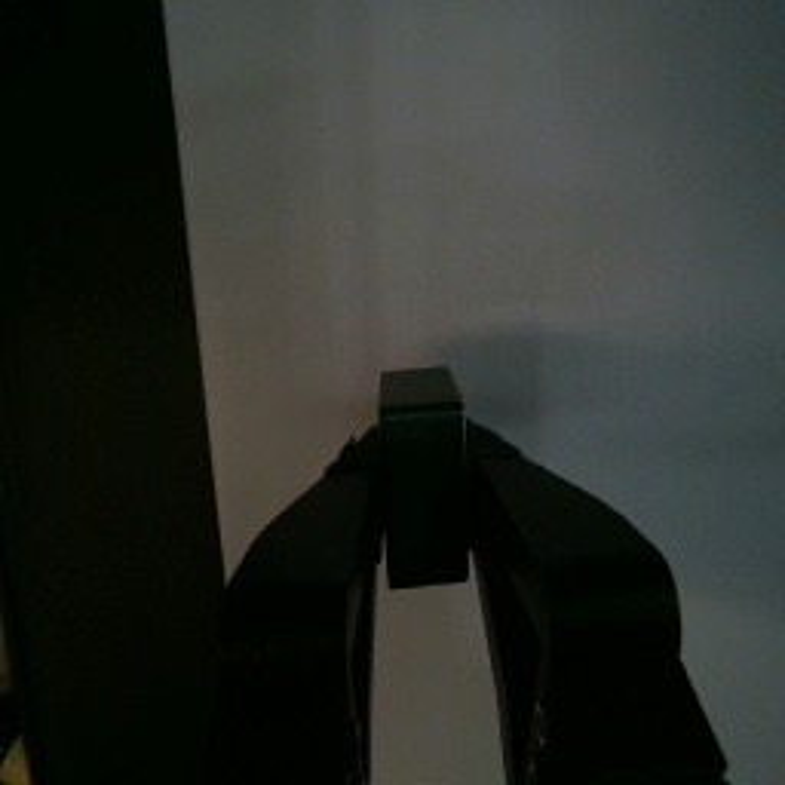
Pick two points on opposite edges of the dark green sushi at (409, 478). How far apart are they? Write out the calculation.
Real size ≈ 1.9 cm
Endpoints: (378, 478), (464, 478)
Size in pixels = 464 - 378 = 86 px
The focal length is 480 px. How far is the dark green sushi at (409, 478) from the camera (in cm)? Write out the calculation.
Depth = focal length * real size / size in pixels = 480 * 1.9 / 86 = 10.6 cm
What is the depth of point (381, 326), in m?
0.165
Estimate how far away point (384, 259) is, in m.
0.161
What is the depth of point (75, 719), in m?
0.210
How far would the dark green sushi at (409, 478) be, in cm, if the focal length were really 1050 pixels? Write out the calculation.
Depth = focal length * real size / size in pixels = 1050 * 1.9 / 86 = 23.2 cm
